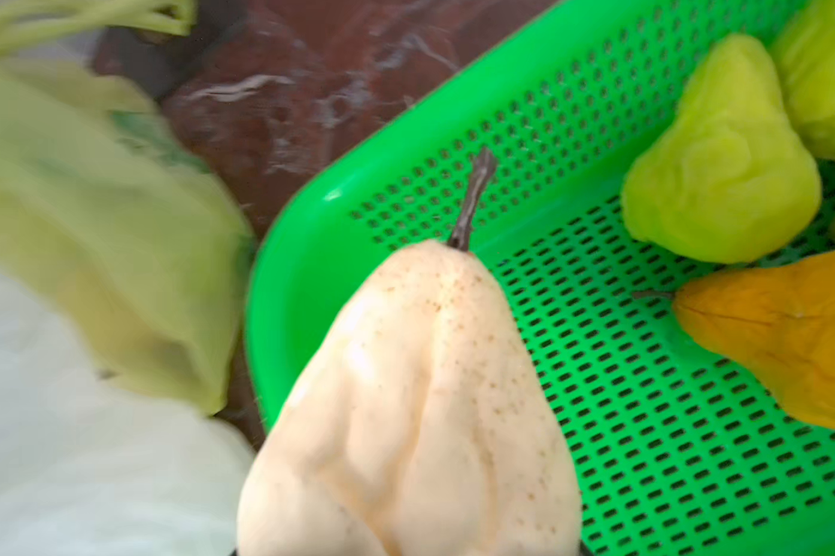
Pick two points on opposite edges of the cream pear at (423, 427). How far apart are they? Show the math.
Real span ≈ 5.7 cm
Edge pixels: (250, 472), (544, 396)
Span in pixels = √((544 - 250)² + (472 - 396)²) = 304 px
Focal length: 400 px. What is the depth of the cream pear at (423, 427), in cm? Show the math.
Distance from the camera = focal length × real span / span in pixels = 400 × 5.7 / 304 = 7.5 cm
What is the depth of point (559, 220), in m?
0.239
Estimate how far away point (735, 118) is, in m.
0.167
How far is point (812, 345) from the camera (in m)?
0.146
